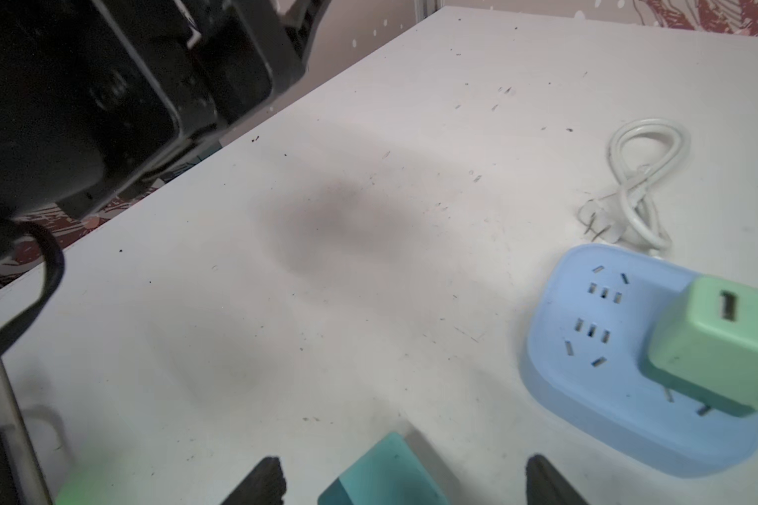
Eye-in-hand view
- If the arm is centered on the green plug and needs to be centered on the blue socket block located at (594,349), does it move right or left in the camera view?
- Left
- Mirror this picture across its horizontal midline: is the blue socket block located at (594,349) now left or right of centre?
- Right
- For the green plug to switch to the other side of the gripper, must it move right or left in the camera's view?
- Left
